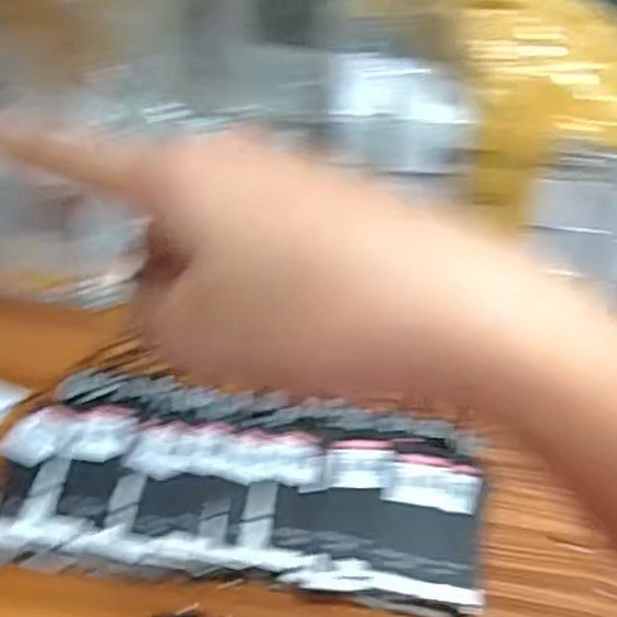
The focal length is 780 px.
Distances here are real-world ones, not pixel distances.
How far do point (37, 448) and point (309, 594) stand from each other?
0.731ft

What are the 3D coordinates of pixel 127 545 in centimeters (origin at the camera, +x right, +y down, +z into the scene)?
(-12.3, 16.1, 51.3)

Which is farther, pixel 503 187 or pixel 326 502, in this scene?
pixel 503 187

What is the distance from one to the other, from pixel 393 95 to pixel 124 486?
357 millimetres

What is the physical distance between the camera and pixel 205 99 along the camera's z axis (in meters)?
0.816

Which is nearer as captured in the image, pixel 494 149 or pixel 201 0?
pixel 494 149

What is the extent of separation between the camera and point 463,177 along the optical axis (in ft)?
2.094

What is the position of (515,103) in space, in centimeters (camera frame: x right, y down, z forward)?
(15.9, -15.6, 61.9)

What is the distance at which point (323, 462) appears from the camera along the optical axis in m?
0.577

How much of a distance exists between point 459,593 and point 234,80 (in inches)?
22.14

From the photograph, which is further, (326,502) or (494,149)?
(494,149)

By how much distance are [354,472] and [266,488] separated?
0.219 feet

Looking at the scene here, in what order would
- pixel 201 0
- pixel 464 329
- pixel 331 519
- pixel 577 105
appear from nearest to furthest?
pixel 464 329 → pixel 331 519 → pixel 577 105 → pixel 201 0

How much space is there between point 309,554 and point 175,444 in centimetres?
13.3

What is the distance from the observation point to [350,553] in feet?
1.720

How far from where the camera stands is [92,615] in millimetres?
557

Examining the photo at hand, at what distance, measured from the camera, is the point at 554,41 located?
0.620 m

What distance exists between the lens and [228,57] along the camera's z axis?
0.820 metres

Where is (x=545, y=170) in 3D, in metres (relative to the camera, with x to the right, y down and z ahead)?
(0.187, -0.107, 0.630)

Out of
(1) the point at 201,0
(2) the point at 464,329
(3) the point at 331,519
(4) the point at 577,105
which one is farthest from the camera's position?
(1) the point at 201,0

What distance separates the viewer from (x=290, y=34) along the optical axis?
852 mm

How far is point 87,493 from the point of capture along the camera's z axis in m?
0.538

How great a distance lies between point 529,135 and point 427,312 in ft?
1.667
